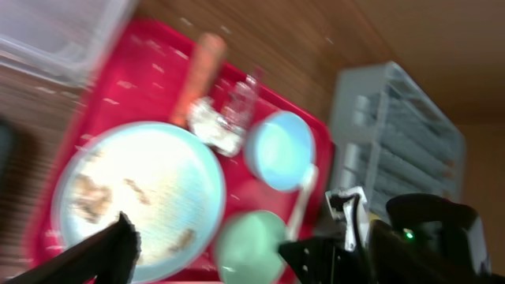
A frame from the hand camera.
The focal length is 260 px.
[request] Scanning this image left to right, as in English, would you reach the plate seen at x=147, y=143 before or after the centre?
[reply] before
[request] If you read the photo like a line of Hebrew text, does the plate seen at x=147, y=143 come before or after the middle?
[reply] after
